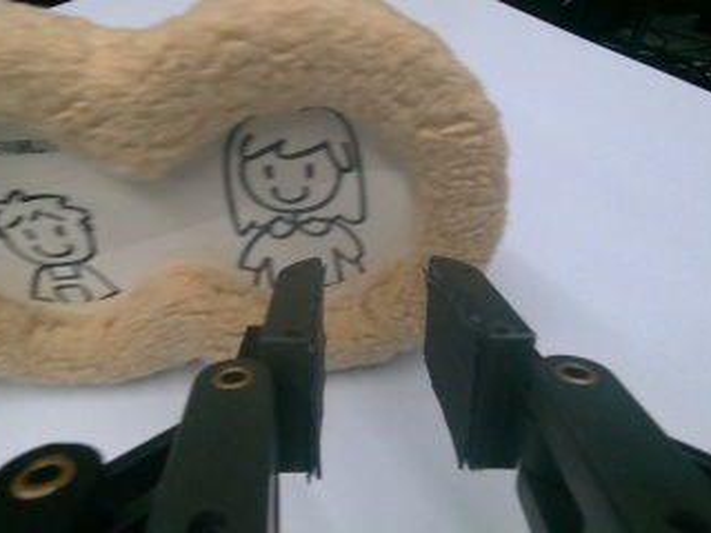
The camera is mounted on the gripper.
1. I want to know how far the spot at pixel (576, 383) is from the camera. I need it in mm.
69 millimeters
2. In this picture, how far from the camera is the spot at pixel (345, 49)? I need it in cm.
11.6 centimeters
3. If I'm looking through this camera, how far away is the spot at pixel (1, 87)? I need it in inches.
4.5 inches
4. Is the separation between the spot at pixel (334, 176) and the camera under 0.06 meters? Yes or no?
No
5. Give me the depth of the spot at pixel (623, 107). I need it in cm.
30.8 centimeters
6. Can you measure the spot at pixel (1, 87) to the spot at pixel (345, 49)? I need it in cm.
8.5 centimeters
